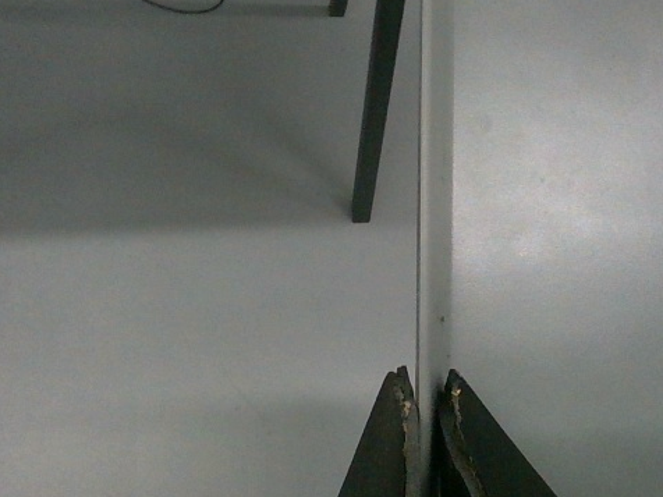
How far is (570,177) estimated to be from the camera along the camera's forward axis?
11.2cm

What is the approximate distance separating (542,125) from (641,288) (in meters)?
0.038

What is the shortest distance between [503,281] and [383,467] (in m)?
0.049

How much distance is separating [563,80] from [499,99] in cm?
1.5

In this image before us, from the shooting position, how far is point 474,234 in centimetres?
11.2

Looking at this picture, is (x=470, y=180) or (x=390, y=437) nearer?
(x=390, y=437)

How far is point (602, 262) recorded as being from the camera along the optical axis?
0.352 feet

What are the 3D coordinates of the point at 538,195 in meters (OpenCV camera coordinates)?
(0.041, -0.011, 0.111)

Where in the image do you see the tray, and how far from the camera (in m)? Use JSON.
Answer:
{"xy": [606, 199], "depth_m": 0.111}

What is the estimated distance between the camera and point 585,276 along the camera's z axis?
0.107 meters

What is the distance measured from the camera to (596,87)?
11.7 centimetres

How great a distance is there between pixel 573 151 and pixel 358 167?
0.890 m

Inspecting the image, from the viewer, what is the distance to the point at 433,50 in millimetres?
121

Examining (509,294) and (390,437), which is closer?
(390,437)

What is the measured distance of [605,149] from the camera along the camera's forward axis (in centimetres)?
11.4

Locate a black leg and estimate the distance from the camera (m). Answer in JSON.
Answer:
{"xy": [379, 74], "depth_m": 0.846}

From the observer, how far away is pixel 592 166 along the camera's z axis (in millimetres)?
113

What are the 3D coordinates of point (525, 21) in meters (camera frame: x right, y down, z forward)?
(0.042, -0.049, 0.120)
